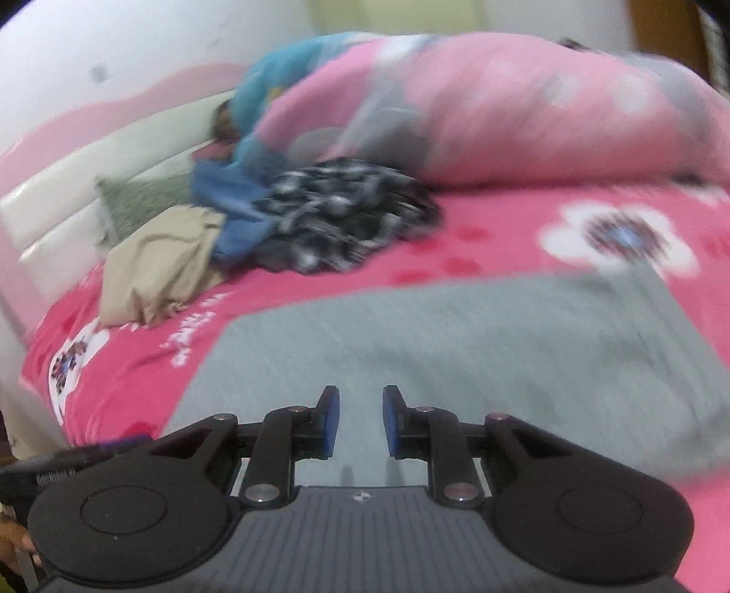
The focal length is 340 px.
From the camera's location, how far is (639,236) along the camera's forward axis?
0.362 metres

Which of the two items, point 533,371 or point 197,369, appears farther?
point 197,369

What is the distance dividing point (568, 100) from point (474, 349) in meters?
0.522

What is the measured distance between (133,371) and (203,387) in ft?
0.550

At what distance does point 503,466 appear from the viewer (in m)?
0.067

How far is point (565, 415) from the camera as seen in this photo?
184mm

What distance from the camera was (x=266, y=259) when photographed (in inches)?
20.77

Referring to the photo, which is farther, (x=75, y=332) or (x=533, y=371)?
(x=75, y=332)

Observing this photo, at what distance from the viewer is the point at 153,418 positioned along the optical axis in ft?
1.002

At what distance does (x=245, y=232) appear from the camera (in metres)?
0.523

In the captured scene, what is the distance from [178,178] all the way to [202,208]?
1.768ft

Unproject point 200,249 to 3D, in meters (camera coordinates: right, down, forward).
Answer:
(-0.268, -0.105, 0.510)

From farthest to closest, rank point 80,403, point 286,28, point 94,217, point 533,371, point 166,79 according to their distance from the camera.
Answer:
point 286,28 → point 166,79 → point 94,217 → point 80,403 → point 533,371

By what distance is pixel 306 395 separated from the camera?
26.9 centimetres

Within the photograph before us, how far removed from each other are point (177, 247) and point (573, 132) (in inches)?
27.67

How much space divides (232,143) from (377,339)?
1.187 m

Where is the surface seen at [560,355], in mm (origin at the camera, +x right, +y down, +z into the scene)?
(142, 30, 216)

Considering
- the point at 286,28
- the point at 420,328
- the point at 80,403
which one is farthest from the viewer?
the point at 286,28

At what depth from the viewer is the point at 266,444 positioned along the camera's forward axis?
0.252ft

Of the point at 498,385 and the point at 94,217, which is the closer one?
the point at 498,385

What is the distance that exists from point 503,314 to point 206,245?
459 mm

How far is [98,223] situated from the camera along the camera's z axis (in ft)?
2.622

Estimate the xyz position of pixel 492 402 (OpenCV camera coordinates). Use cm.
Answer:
(8.7, 6.0, 21.4)
